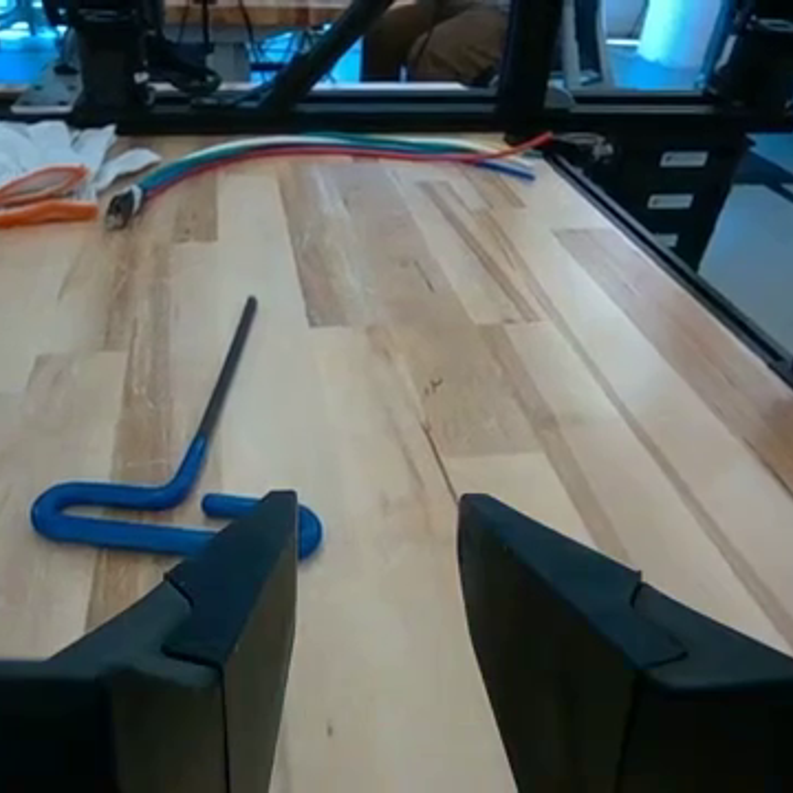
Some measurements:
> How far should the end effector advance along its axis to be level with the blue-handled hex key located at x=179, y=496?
142mm
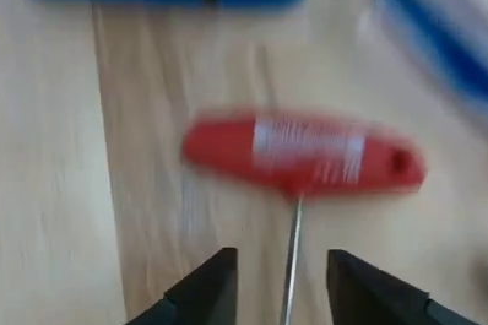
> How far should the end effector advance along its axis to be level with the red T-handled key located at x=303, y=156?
18mm
